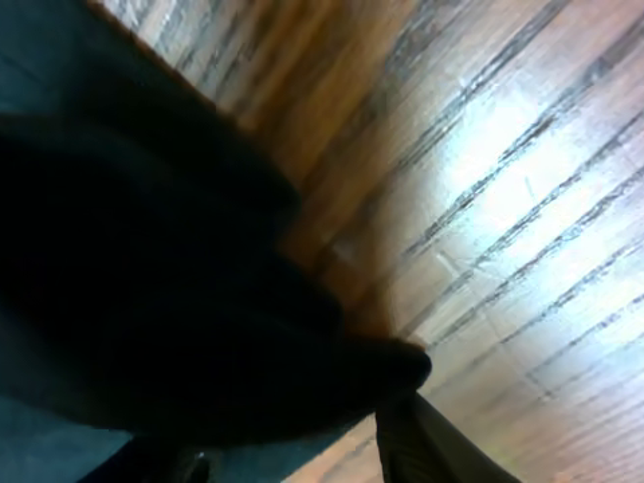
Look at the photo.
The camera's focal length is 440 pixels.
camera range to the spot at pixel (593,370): 9.7 centimeters.
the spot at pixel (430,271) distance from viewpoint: 8.1 centimeters.
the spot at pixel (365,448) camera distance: 11.3 centimeters.
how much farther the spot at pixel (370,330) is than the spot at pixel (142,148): 2.3 centimeters.
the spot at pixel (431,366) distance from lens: 9.5 centimeters.
